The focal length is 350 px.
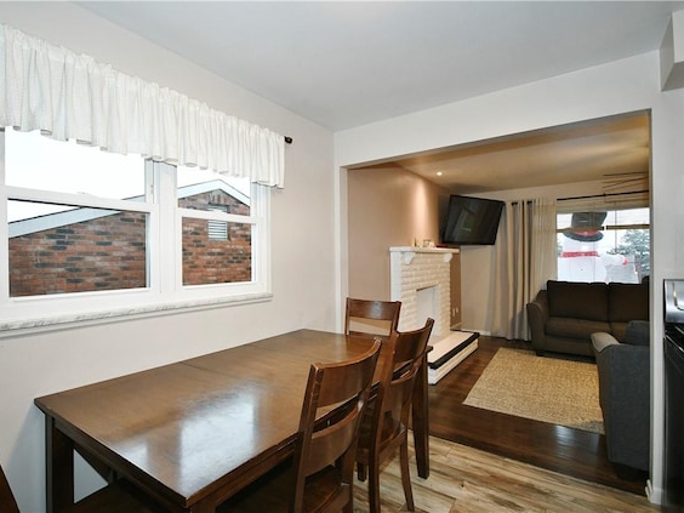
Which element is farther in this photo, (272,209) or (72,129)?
(272,209)

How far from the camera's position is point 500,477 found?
2.15 metres

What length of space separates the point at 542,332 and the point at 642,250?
1884 mm

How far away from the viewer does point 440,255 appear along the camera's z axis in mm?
5002

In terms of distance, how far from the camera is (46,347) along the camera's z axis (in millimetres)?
1410

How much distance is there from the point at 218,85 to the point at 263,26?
0.60m

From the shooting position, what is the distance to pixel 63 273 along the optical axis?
154 centimetres

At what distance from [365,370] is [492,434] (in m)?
2.07

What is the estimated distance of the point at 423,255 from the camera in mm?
4498

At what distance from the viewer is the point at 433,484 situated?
2.07 m

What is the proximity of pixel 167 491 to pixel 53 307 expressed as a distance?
1106mm

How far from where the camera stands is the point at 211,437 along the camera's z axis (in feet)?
3.53

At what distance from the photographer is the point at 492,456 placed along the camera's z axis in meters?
2.38

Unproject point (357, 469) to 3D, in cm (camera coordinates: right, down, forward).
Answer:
(9, 127, 211)

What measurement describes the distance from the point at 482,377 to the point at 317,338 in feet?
7.86

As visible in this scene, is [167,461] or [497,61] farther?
[497,61]

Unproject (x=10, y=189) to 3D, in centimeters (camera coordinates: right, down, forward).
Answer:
(-133, -27, 135)

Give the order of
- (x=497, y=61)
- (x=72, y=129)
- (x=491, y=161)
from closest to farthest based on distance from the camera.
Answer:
1. (x=72, y=129)
2. (x=497, y=61)
3. (x=491, y=161)

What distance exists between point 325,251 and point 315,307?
19.4 inches

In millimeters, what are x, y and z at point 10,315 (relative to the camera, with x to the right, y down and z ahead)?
(-1327, 237, 1345)

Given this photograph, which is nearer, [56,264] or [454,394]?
[56,264]

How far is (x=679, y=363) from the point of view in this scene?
1623mm

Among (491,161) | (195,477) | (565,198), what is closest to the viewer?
(195,477)
